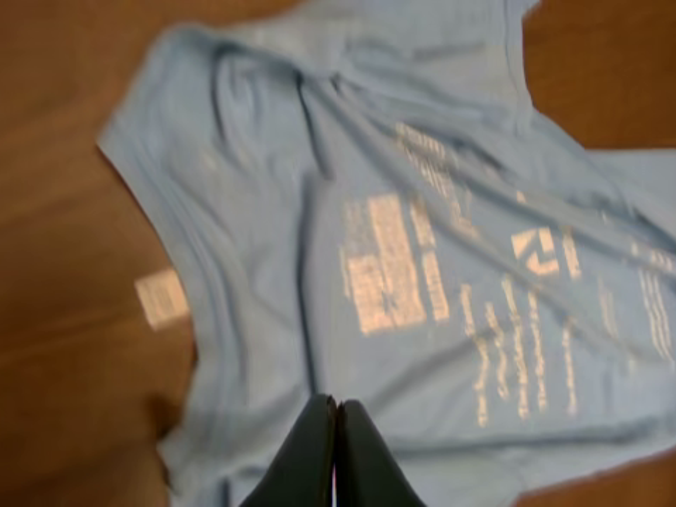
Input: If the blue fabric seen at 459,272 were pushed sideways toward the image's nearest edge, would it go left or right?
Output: right
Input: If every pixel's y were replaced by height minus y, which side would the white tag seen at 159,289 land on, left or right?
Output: left
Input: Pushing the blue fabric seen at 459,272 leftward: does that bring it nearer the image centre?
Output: yes
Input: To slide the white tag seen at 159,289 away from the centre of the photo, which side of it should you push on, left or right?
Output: right
